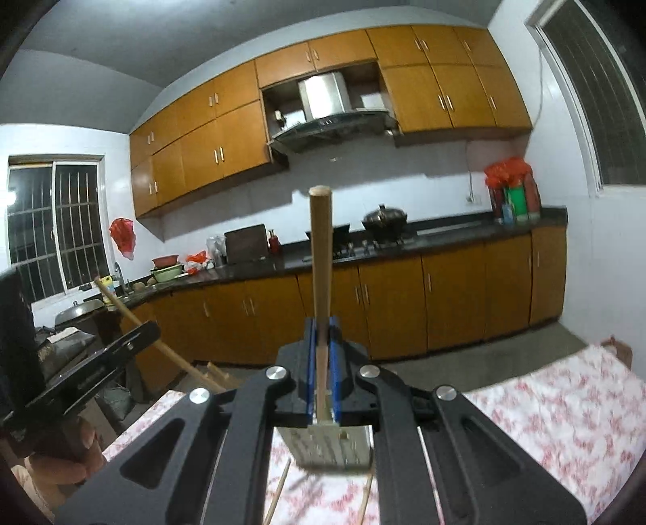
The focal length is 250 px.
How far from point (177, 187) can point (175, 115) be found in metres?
0.710

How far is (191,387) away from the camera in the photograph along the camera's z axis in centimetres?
155.8

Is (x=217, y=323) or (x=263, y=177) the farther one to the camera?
(x=263, y=177)

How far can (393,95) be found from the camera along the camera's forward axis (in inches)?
52.86

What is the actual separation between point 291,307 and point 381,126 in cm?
142.3

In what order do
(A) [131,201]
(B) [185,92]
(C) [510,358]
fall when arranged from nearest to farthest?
(C) [510,358] → (B) [185,92] → (A) [131,201]

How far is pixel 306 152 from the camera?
1900 millimetres

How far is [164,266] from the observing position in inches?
82.41

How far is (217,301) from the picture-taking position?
167.8 cm

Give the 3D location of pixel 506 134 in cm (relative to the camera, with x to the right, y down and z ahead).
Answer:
(147.7, -103.0, 135.9)

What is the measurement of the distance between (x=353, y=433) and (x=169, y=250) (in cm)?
275.1

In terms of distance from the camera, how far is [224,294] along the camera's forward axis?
1.653m

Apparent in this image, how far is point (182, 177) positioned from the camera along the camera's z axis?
177.2 centimetres

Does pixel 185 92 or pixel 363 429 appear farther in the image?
pixel 185 92

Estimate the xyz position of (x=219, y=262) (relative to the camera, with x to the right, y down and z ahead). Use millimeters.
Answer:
(-937, -12, 2151)

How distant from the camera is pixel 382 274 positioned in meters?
1.406

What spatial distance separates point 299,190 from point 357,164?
20.05 inches
